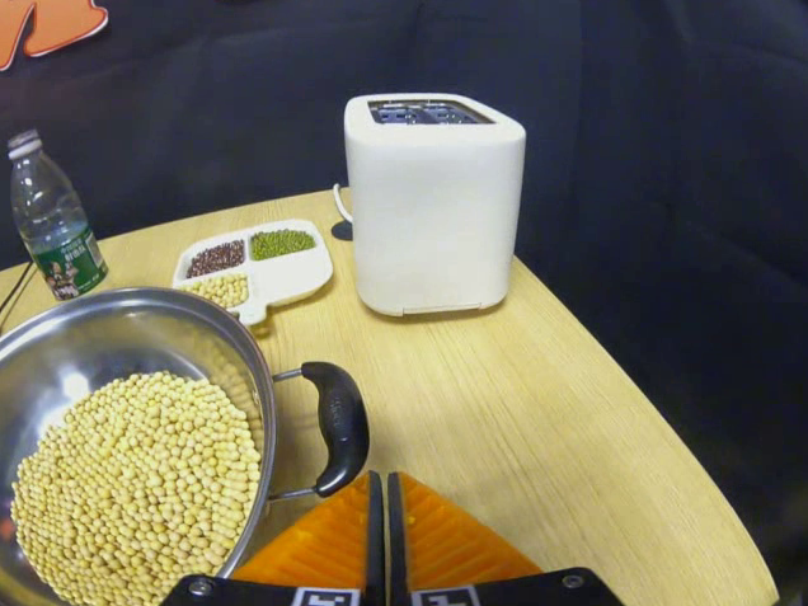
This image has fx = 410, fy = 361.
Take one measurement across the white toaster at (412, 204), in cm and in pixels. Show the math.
Physical size ≈ 11.2 cm
Edge pixels: (350, 206), (520, 202)
Apparent size = √((520 - 350)² + (206 - 202)²) = 170 px
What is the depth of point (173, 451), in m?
0.198
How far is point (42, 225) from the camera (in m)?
0.230
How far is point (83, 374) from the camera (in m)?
0.239
